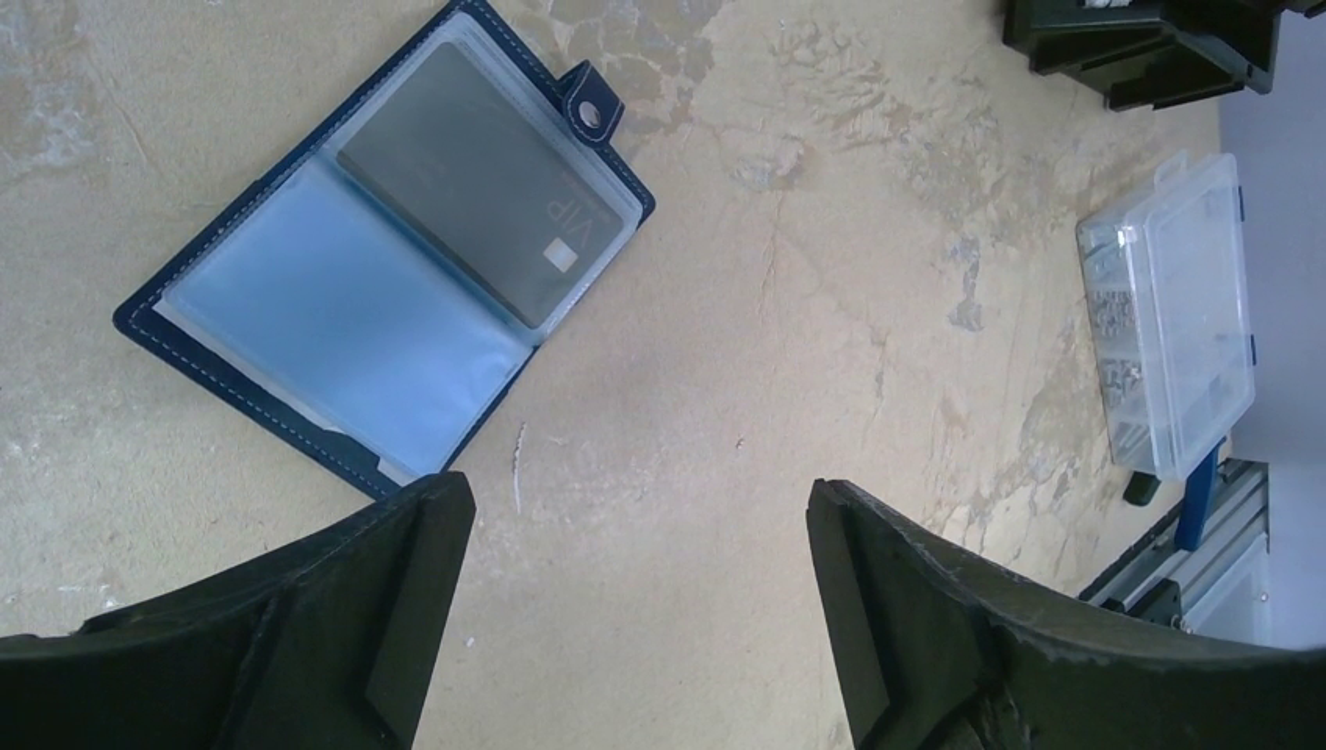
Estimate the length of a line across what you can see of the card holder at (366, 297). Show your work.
Physical span ≈ 16.5 cm
Edges: (251, 416), (608, 85)
Span in the image = √((608 − 251)² + (416 − 85)²) = 487 px
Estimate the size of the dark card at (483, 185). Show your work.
Physical span ≈ 8.5 cm
Edges: (390, 98), (582, 277)
Span in the image = √((582 − 390)² + (277 − 98)²) = 262 px
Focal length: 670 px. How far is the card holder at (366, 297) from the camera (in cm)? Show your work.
Distance = focal length × physical span ÷ span in the image = 670 × 16.5 ÷ 487 = 22.7 cm
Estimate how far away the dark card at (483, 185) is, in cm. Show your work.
Distance = focal length × physical span ÷ span in the image = 670 × 8.5 ÷ 262 = 21.7 cm
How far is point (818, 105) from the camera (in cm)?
32.5
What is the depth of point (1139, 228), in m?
0.424
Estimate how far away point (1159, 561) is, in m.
0.569
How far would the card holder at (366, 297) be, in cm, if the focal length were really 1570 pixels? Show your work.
Distance = focal length × physical span ÷ span in the image = 1570 × 16.5 ÷ 487 = 53.2 cm
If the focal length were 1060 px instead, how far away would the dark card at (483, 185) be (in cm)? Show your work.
Distance = focal length × physical span ÷ span in the image = 1060 × 8.5 ÷ 262 = 34.4 cm
